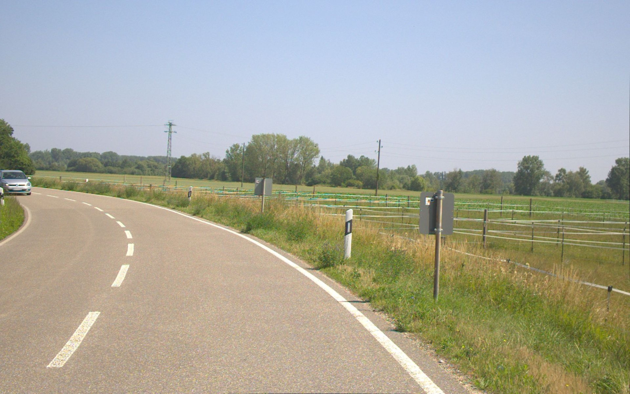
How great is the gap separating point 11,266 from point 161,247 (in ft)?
15.5

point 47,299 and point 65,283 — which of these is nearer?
point 47,299

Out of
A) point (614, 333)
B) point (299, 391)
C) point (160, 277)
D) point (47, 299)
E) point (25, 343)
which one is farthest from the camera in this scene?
point (160, 277)

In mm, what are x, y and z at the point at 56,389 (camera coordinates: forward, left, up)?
(8091, 1843, -1404)

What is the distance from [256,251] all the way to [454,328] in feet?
37.8

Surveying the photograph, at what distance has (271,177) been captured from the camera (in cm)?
3195

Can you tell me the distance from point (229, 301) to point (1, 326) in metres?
3.05

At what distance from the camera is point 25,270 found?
18422 mm

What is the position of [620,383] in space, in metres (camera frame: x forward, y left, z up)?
(8.48, -2.32, -1.43)

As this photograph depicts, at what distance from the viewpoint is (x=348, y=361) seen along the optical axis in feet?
30.6

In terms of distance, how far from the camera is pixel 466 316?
12056 millimetres

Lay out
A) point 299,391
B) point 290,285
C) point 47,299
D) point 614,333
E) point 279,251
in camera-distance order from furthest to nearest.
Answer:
point 279,251 → point 290,285 → point 47,299 → point 614,333 → point 299,391

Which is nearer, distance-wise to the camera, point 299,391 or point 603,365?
point 299,391

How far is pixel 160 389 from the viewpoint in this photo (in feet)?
26.5

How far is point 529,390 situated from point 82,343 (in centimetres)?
437

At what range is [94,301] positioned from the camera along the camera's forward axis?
1371 cm

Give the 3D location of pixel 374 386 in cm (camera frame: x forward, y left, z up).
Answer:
(824, -45, -141)

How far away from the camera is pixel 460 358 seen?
9.47 metres

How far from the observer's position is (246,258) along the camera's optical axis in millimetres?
20391

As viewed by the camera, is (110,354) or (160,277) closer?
(110,354)

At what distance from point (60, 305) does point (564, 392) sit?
7.13 m

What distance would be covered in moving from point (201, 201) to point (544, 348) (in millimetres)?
37236

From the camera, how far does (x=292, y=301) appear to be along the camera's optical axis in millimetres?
13686
